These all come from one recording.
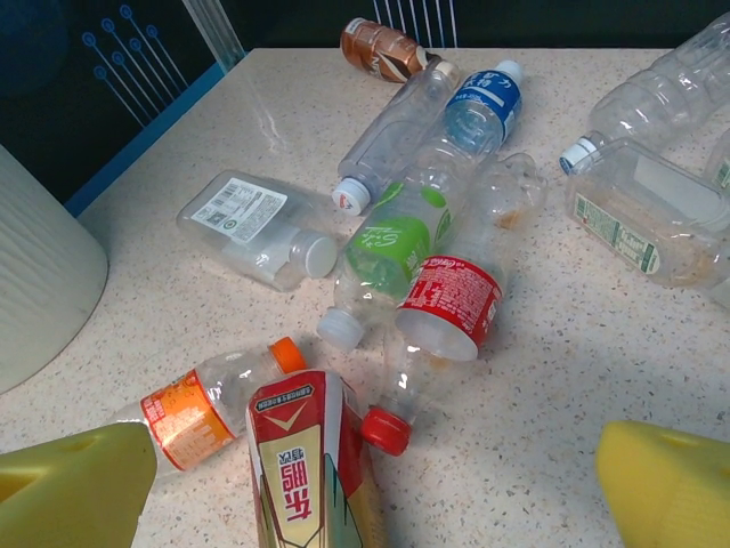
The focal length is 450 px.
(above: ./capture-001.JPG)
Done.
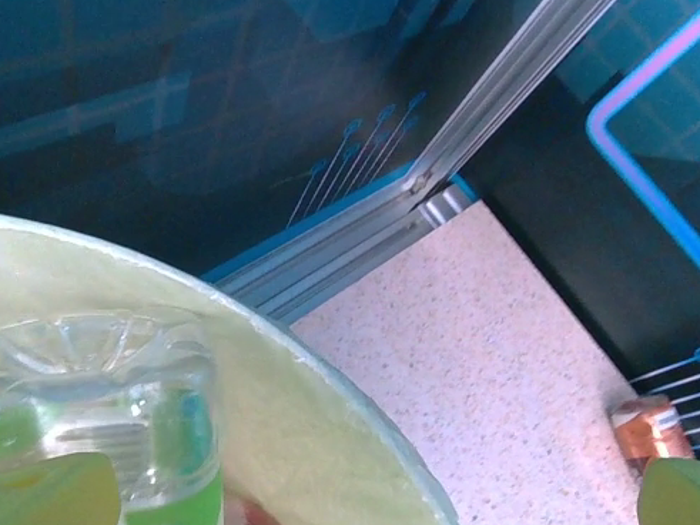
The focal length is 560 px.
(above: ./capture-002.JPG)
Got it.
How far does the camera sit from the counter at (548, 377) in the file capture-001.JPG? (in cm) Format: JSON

{"value_cm": 29.7}

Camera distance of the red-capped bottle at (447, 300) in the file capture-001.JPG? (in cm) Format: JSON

{"value_cm": 28.2}

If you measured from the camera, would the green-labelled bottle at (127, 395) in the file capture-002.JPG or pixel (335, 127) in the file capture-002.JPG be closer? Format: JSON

{"value": "green-labelled bottle at (127, 395) in the file capture-002.JPG"}

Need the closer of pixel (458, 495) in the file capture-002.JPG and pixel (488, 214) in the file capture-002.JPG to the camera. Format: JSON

{"value": "pixel (458, 495) in the file capture-002.JPG"}

